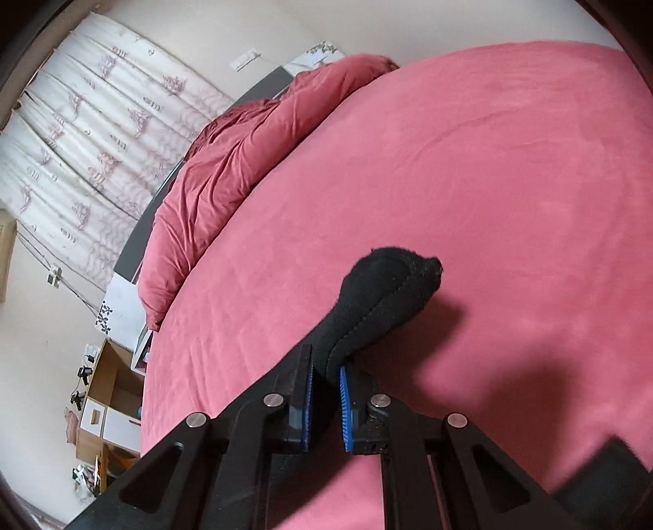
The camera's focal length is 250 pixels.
Looking at point (316, 287) and point (516, 370), the camera sits closer to point (516, 370).
The depth at point (474, 175) is 23 centimeters.
The camera is separated from point (331, 80) by 87 centimeters.
The image puts point (145, 347) at a depth of 151 centimeters.
Point (362, 225) lies at roughly 32 centimeters from the camera.
As far as I can tell, point (450, 403) is 14 centimeters from the camera.
The distance from point (145, 347) to point (331, 80) is 211 centimeters.
